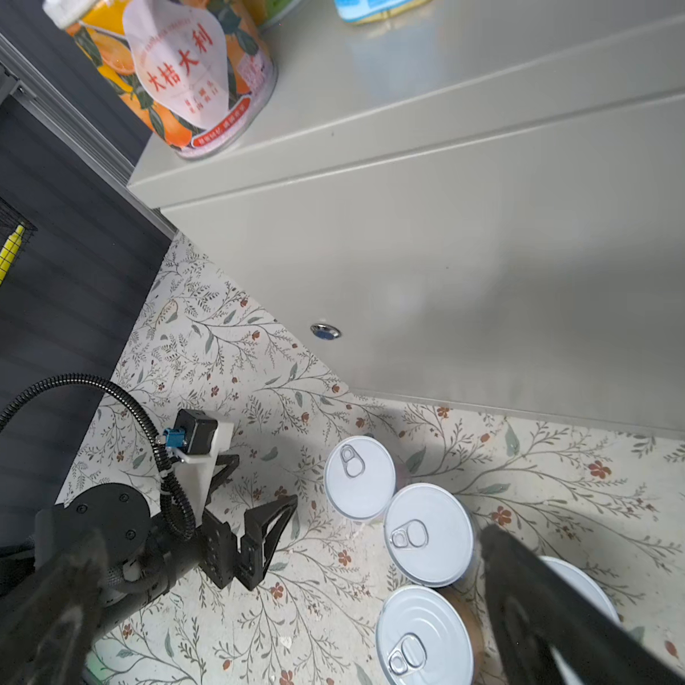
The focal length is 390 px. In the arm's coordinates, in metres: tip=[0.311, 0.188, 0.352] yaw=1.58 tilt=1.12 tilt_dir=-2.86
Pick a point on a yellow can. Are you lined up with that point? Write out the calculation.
Yellow can: at (185, 63)
Spot straight below the gripper: (475, 585)
Error right in the picture: about -0.019 m
Error up in the picture: about 0.156 m
Picture right, in the arm's axes = (cos(yaw), sin(yaw)) = (cos(1.58), sin(1.58)) = (-0.009, 1.000)
Picture up, in the arm's axes = (-sin(yaw), cos(yaw)) = (-1.000, -0.009)
Move = error right * picture right + error up * picture up = -0.019 * (-0.009, 1.000) + 0.156 * (-1.000, -0.009) = (-0.156, -0.020) m
Target = tip + move = (0.311, 0.188) + (-0.156, -0.020) = (0.155, 0.168) m
Distance to move = sqrt((-0.156)^2 + (-0.020)^2) = 0.157 m
Lined up (within 0.02 m)? 0.157 >= 0.02, so no
